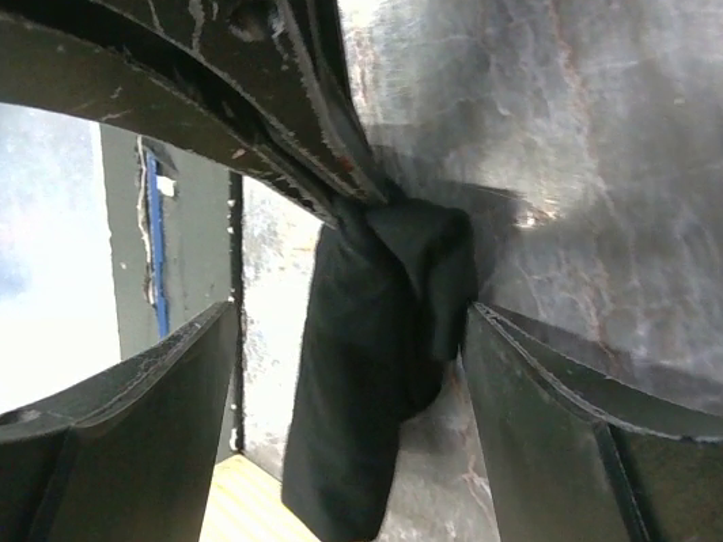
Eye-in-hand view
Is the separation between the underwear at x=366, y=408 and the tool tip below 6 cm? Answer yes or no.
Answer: Yes
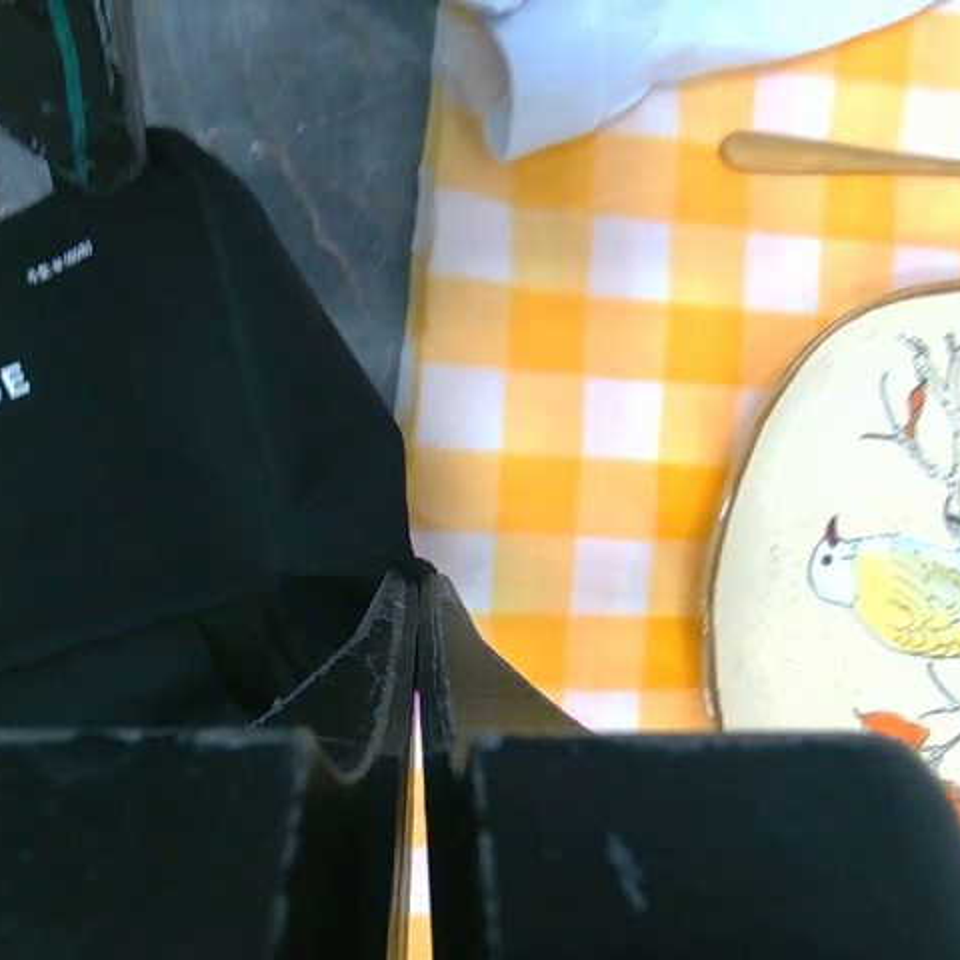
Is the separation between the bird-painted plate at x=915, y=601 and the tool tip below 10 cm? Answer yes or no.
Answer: No
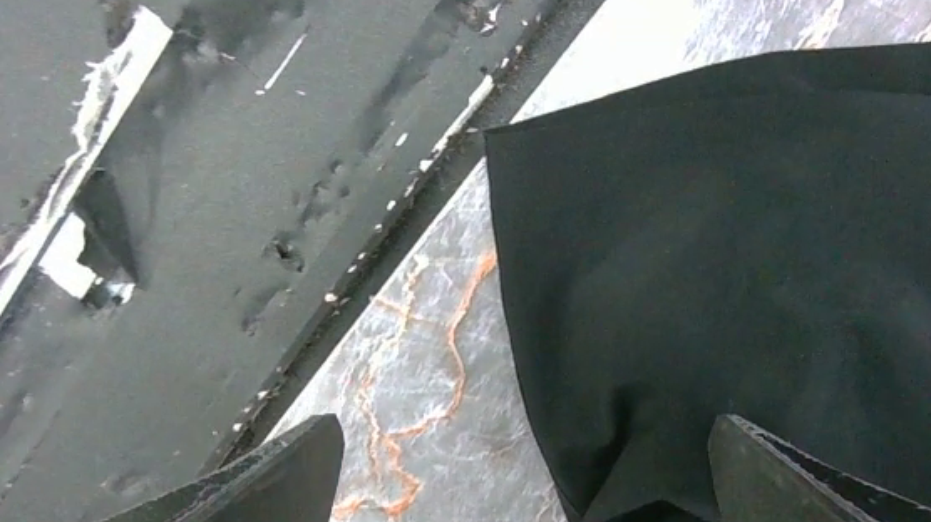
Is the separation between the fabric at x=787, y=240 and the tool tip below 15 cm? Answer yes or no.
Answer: Yes
